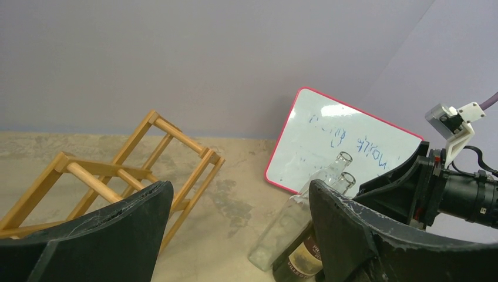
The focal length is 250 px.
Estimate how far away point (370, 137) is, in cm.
74.0
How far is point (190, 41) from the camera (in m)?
0.58
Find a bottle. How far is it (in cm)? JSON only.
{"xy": [288, 225], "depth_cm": 45.9}
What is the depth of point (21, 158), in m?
0.53
